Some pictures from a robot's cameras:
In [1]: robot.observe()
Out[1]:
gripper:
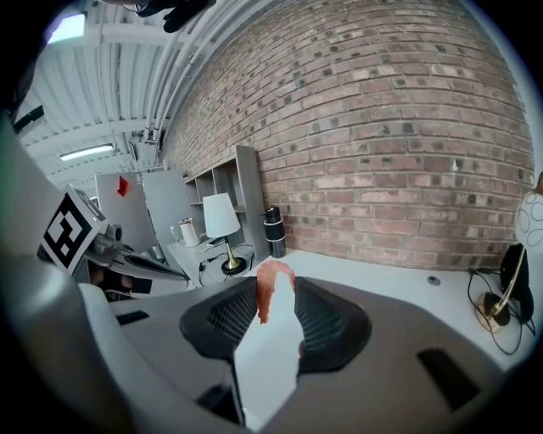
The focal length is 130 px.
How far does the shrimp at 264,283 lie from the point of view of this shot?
about 11.2 cm

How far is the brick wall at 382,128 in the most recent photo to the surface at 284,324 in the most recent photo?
about 68.6 cm

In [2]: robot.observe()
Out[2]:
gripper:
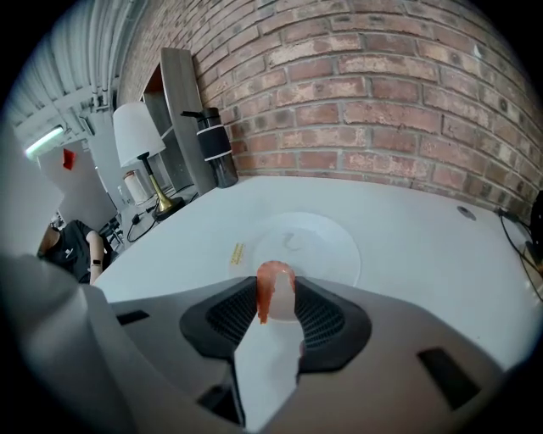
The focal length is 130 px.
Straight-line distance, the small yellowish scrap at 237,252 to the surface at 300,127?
about 32.8 cm

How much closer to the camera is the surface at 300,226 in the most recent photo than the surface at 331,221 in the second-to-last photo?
34.0 cm

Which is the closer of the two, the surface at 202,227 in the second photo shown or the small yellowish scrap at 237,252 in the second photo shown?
the small yellowish scrap at 237,252 in the second photo shown

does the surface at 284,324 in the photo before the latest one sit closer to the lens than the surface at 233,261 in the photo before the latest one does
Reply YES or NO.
YES

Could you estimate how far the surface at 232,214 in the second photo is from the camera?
about 25.6 cm

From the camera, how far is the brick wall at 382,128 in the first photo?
about 30.5 cm

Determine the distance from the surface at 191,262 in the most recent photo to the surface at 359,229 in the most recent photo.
about 25.1 cm

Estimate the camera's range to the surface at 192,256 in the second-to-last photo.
about 78.2 cm

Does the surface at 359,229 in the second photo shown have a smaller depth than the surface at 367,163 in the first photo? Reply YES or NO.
YES

